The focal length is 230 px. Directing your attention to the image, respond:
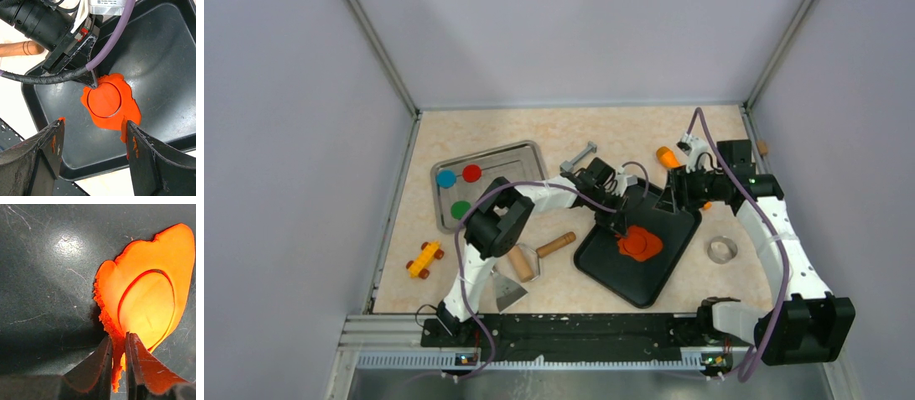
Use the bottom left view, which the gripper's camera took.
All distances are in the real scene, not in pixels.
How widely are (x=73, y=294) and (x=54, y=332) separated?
0.91 inches

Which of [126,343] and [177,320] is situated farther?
[177,320]

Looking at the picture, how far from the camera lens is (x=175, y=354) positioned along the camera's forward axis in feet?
0.713

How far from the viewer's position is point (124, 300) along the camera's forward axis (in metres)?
0.144

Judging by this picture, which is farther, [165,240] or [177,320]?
[177,320]

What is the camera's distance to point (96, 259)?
0.130 m

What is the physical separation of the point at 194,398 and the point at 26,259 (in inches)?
3.72

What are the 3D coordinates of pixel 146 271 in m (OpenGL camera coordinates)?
(0.033, 0.021, -0.154)

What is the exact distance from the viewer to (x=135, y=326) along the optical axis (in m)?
0.159

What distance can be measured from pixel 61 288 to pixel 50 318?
0.055ft

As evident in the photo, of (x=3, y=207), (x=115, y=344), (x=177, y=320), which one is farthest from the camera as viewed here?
(x=177, y=320)

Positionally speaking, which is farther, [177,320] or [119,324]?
[177,320]

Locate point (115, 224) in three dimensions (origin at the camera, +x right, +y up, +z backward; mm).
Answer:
(10, 45, -132)

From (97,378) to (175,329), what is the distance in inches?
5.80

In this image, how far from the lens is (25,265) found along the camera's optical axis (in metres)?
0.107

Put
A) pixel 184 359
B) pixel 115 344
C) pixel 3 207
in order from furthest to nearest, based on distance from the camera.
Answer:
pixel 184 359 → pixel 115 344 → pixel 3 207

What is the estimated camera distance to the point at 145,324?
0.166 m

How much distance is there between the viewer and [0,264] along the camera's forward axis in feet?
0.332

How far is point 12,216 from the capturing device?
9.9cm

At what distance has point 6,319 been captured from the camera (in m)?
0.109

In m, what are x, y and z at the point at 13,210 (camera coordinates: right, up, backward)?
(-0.034, 0.038, -0.099)

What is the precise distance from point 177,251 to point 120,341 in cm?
8.2
